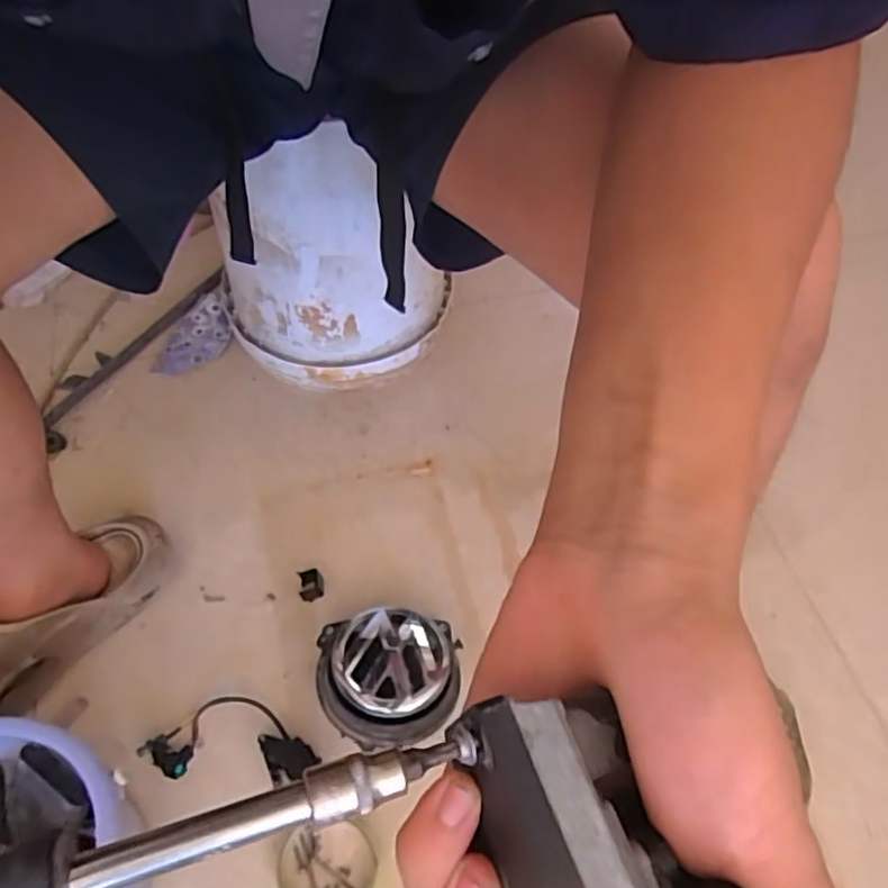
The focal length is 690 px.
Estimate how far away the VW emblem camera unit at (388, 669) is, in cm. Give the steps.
Edges: (315, 678), (460, 678)
Actual span ≈ 13.9 cm
Span in the image = 460 - 315 = 145 px
Depth = focal length · actual span / span in the image = 690 · 13.9 / 145 = 66.1 cm
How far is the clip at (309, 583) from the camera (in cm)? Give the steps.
Edges: (311, 568), (311, 602)
Actual span ≈ 3.7 cm
Span in the image = 602 - 568 = 34 px
Depth = focal length · actual span / span in the image = 690 · 3.7 / 34 = 75.1 cm
